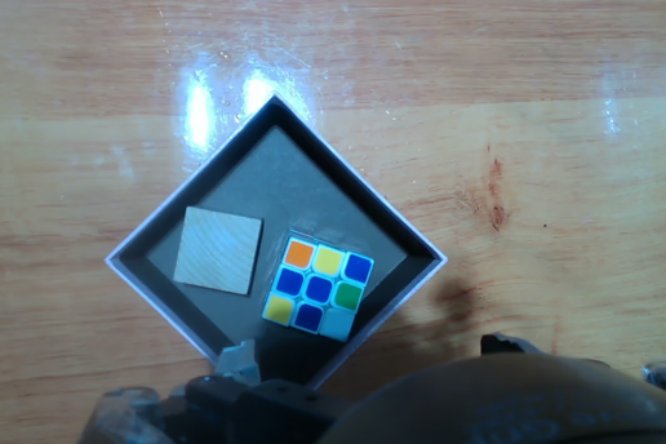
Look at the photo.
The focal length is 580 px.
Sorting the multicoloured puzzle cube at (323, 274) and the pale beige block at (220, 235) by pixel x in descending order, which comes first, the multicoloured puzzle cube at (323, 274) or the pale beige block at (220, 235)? the multicoloured puzzle cube
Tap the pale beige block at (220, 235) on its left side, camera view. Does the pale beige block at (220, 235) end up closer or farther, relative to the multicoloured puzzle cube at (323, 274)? closer
